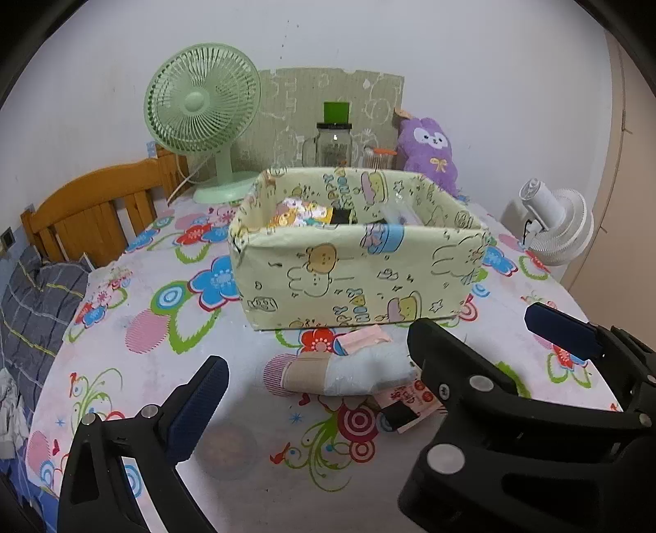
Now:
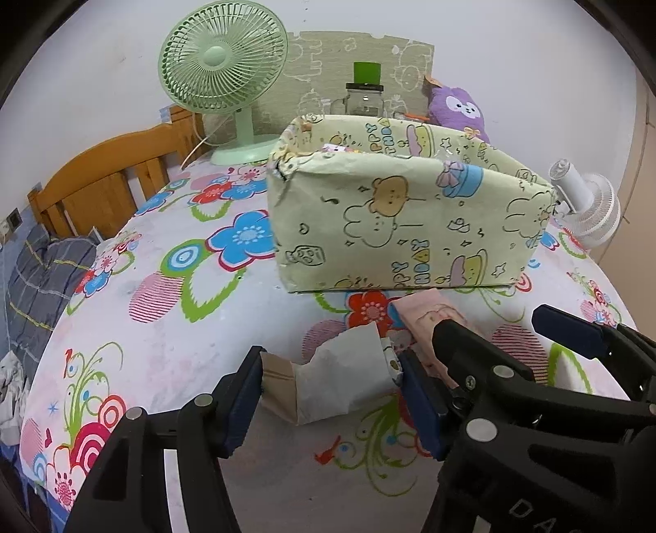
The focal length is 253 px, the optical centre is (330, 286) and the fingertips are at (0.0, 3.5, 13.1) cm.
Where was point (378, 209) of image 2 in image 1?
[314, 269]
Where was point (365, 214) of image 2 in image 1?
[304, 273]
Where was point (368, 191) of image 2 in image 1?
[304, 256]
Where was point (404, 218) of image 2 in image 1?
[337, 274]
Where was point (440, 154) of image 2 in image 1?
[391, 199]
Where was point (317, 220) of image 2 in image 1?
[267, 279]
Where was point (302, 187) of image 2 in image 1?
[253, 256]
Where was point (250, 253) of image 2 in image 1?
[224, 295]
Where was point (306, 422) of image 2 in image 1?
[264, 432]
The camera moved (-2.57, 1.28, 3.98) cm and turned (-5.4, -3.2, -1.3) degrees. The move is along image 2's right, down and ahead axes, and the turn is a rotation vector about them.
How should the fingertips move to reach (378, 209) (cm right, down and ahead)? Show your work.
Same point in image 1: (314, 269)
Lens distortion: small
Without the rotation = (314, 269) rotated by (5.4, 3.2, 1.3) degrees = (329, 245)
Parallax in x = 329 - 378 = -49 px
Pixels from centre = 329 - 330 = -1 px
Depth = (focal length * move right - pixels from centre * move ahead) / parallax = (253 * (-2.57) - (-1) * 3.98) / (-49) = (-650.21 - (-3.98)) / (-49) = -646.23 / (-49) = 13.2 cm
Right of the camera ~ 2.6 cm
Down from the camera ~ -4.2 cm
Offset = (right, down, depth) - fingertips = (2.6, -4.2, 13.2) - (0.0, 3.5, 13.1) = (2.6, -7.7, 0.1) cm
Between the fingers? no
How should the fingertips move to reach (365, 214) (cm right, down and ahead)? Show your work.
Same point in image 1: (304, 273)
Lens distortion: small
Without the rotation = (304, 273) rotated by (5.4, 3.2, 1.3) degrees = (319, 249)
Parallax in x = 319 - 365 = -46 px
Pixels from centre = 319 - 330 = -11 px
Depth = (focal length * move right - pixels from centre * move ahead) / parallax = (253 * (-2.57) - (-11) * 3.98) / (-46) = (-650.21 - (-43.78)) / (-46) = -606.43 / (-46) = 13.2 cm
Right of the camera ~ 1.9 cm
Down from the camera ~ -3.9 cm
Offset = (right, down, depth) - fingertips = (1.9, -3.9, 13.2) - (0.0, 3.5, 13.1) = (1.9, -7.4, 0.1) cm
Between the fingers? no
